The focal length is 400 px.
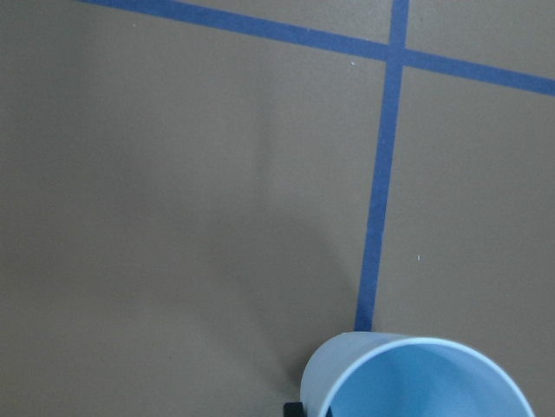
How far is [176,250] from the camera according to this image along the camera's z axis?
0.209m

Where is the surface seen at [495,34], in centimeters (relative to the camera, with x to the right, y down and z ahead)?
(13.0, -10.4, 23.8)

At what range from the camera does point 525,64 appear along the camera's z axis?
0.791 feet

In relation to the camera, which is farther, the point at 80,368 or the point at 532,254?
the point at 532,254

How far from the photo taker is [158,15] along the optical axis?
0.684ft

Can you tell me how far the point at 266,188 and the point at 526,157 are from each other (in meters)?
0.158

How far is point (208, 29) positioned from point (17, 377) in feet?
0.656

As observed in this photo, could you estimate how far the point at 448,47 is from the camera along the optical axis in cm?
23.4

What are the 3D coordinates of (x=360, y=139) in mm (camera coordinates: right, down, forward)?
(46, -39, 225)

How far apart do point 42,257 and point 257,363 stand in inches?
4.78

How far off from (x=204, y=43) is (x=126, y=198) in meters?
0.090

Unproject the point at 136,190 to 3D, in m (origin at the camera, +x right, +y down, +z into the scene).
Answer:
(-0.072, -0.010, 0.206)

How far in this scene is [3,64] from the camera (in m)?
0.197

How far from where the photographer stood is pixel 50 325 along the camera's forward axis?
0.652 ft

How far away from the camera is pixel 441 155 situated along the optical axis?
0.232m

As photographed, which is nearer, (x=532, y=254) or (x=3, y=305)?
(x=3, y=305)

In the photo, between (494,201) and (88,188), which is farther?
(494,201)

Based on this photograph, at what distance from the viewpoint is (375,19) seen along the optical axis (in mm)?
227

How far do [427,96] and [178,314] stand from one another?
0.601ft

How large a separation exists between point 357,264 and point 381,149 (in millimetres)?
66

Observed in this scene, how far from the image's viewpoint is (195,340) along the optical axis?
209 millimetres
